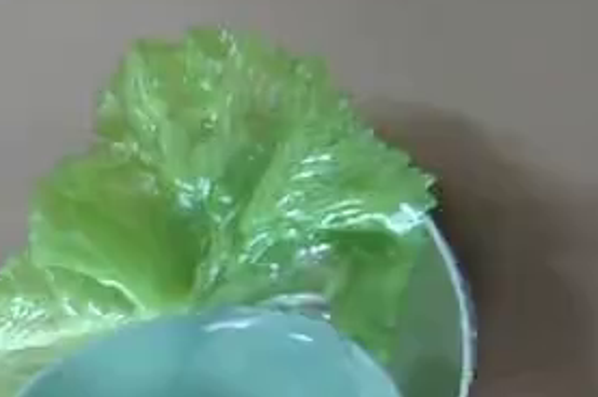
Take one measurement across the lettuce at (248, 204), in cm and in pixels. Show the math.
True size ≈ 11.2 cm
Edge pixels: (28, 224), (432, 189)
Size in pixels = √((432 - 28)² + (224 - 189)²) = 406 px
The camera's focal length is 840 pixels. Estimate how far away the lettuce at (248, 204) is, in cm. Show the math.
Depth = focal length × true size / size in pixels = 840 × 11.2 / 406 = 23.2 cm
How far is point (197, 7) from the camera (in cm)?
30.1
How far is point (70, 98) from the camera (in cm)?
33.2
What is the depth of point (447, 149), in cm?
26.0
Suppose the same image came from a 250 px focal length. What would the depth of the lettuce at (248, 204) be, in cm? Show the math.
Depth = focal length × true size / size in pixels = 250 × 11.2 / 406 = 6.9 cm
